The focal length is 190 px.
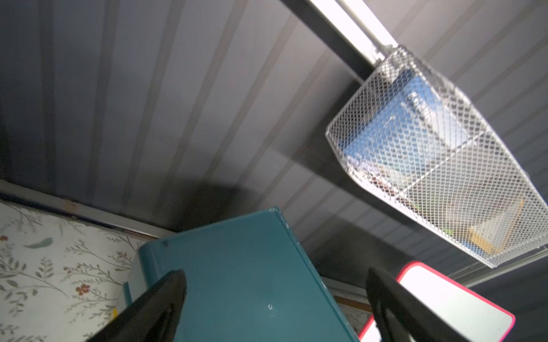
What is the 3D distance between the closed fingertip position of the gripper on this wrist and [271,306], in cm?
12.4

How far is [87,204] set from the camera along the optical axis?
1.196 feet

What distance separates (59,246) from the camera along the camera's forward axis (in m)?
0.30

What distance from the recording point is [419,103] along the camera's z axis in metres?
0.19

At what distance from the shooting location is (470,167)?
0.22 meters

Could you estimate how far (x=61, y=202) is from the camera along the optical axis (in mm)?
342

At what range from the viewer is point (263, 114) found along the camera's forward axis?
289 mm

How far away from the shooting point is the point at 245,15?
220 millimetres

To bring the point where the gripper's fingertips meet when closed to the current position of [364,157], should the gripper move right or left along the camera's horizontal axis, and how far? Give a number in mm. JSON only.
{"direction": "right", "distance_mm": 103}

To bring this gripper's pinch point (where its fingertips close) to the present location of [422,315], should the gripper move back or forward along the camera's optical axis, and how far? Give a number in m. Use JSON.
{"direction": "back", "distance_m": 0.031}

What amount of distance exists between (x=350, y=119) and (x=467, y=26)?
18.8 centimetres

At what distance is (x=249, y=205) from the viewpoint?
39.5cm

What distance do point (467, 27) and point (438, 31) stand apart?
1.48 inches

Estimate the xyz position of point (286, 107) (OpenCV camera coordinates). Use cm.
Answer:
(1.8, -9.0, 28.5)

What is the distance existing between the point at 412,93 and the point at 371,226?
1.145 feet

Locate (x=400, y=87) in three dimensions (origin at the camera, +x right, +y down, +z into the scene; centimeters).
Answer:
(12.9, -8.1, 19.5)

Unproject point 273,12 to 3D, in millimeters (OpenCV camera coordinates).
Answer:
(-1, -173, 221)

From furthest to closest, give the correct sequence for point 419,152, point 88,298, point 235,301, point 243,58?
1. point 88,298
2. point 243,58
3. point 419,152
4. point 235,301

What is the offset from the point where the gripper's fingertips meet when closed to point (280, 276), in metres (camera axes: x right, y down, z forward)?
(0.007, 0.063, 0.127)

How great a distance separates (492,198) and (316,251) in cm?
35.2

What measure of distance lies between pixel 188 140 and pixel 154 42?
12.4 centimetres

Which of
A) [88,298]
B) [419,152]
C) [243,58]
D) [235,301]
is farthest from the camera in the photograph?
[88,298]

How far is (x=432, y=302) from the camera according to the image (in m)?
0.30

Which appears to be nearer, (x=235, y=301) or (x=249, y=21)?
(x=235, y=301)

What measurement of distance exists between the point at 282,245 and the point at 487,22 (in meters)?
0.37

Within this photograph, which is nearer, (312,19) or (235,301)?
(235,301)

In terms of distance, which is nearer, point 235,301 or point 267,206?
point 235,301
